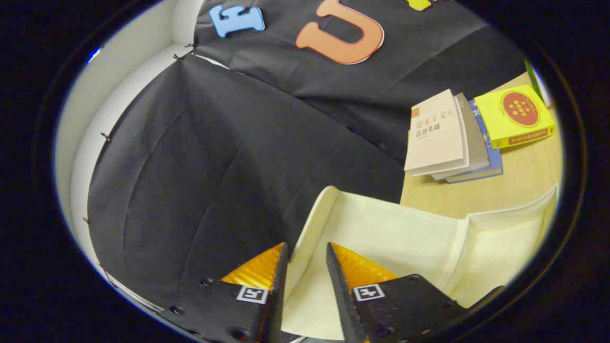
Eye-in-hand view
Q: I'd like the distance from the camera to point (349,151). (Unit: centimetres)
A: 81.8 cm
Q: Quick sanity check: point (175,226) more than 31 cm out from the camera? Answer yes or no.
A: yes
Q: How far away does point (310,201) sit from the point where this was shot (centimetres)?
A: 76.6 cm
